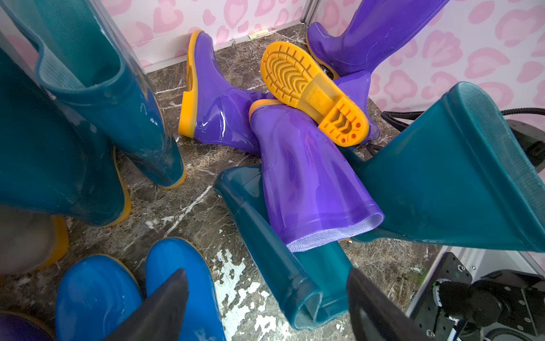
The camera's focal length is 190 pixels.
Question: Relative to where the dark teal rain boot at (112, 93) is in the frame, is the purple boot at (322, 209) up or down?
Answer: down

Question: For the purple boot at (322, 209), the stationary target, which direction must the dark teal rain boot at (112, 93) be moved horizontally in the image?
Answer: right

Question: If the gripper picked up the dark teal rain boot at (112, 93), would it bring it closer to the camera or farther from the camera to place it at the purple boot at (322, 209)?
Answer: farther

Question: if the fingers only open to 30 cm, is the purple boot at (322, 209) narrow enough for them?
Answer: yes

